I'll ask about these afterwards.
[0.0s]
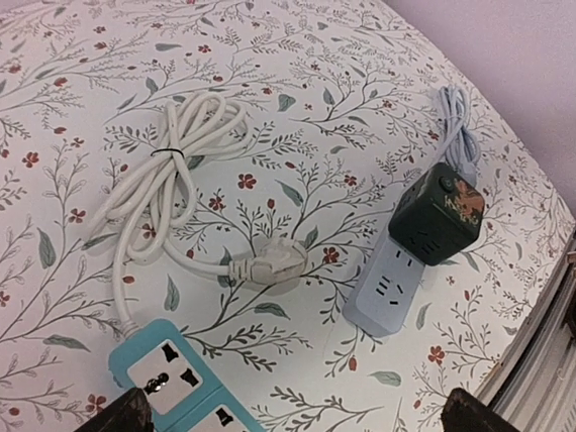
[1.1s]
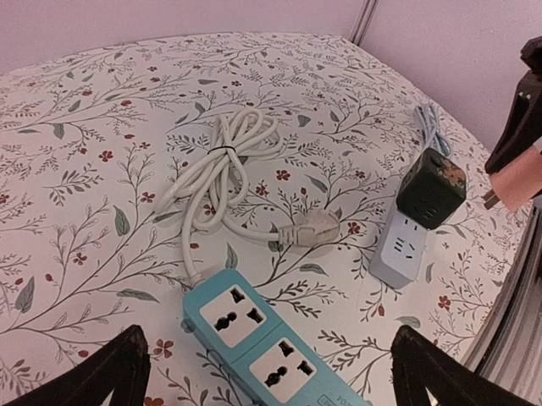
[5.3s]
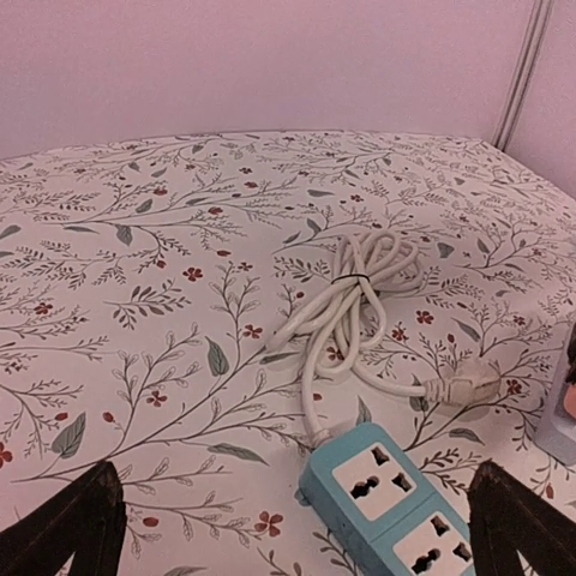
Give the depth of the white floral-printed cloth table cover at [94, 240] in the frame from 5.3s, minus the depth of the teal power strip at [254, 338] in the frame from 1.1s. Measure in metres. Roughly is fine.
0.18

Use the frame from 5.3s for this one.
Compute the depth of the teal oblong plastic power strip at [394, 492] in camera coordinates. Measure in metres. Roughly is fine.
0.18

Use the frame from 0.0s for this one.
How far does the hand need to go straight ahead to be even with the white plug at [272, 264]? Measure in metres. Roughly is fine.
0.14

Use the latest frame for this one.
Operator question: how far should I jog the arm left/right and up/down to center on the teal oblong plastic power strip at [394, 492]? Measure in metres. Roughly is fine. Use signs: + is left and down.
[-0.05, 0.09]

